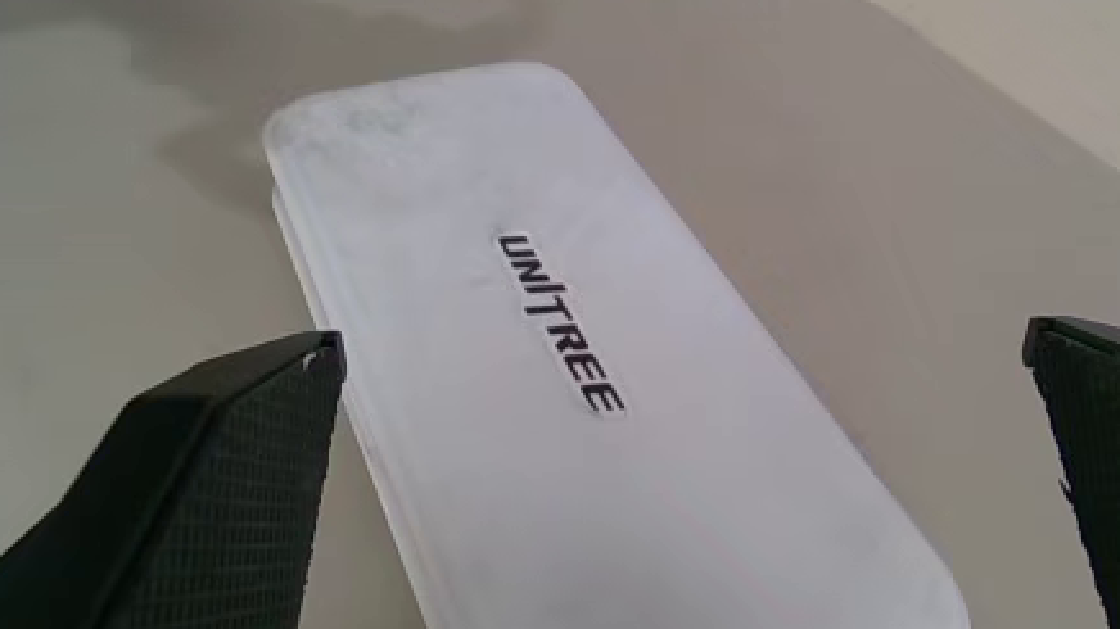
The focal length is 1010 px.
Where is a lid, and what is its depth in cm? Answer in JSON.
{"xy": [689, 612], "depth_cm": 17.4}
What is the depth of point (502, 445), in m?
0.198
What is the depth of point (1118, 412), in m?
0.086
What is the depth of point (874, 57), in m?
0.367
